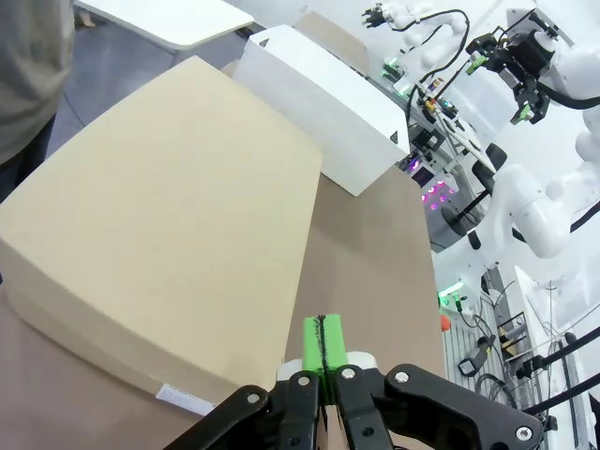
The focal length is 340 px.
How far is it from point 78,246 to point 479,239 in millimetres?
827

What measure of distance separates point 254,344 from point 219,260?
63mm

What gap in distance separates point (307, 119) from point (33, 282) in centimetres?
53.1

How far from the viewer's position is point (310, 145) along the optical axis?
420 millimetres

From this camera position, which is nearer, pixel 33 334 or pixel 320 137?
pixel 33 334

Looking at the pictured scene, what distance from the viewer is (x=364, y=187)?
65.0 cm

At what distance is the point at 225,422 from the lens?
7.9cm

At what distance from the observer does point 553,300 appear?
38.62 inches

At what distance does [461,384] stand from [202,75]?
2.705 ft

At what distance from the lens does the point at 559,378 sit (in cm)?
85.7

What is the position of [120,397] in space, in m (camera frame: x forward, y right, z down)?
(0.239, -0.160, 0.133)

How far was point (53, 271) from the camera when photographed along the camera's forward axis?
0.148 metres

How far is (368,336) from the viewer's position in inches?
18.04

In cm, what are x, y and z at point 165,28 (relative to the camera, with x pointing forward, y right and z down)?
(72.6, -38.0, -57.3)

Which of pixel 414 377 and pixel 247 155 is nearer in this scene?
pixel 414 377

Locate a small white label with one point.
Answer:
[184, 397]

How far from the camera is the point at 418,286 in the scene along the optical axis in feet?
2.004

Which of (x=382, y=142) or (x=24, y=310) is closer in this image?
(x=24, y=310)
